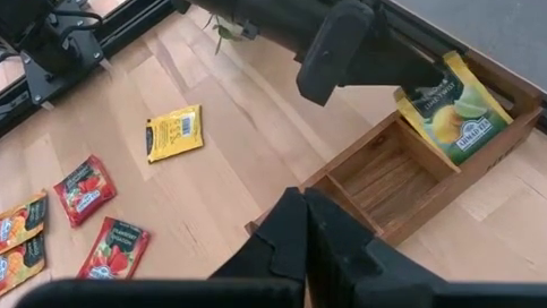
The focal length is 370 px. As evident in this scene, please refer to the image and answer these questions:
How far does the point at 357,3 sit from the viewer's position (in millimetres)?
190

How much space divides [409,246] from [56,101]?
0.532 metres

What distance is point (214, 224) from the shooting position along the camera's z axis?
377 millimetres

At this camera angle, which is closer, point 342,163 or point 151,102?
point 342,163

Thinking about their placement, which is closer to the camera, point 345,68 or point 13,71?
point 345,68

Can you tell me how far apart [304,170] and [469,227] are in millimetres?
155

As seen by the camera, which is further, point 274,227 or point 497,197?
point 497,197

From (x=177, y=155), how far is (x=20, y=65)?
414mm

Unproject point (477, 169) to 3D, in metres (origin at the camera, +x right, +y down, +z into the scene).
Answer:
(0.165, 0.012, 0.299)

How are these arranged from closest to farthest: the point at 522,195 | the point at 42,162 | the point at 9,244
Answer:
1. the point at 522,195
2. the point at 9,244
3. the point at 42,162

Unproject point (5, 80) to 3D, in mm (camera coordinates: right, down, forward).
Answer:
(-463, -126, 619)

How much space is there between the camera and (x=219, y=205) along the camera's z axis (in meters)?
0.386

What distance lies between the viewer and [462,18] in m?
1.394

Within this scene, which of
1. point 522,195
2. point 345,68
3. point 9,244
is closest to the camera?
point 345,68

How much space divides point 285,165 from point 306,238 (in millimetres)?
305

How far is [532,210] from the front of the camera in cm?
29.7

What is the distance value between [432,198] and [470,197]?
5.9 cm

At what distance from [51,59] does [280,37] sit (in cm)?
42.3

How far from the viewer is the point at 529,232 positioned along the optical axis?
0.290 meters

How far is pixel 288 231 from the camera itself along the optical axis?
3.15 inches

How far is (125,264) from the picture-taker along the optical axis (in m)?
0.382

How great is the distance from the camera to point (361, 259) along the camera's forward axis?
68mm

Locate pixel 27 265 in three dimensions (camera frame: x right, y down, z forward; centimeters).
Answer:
(-28.6, 13.0, 42.0)
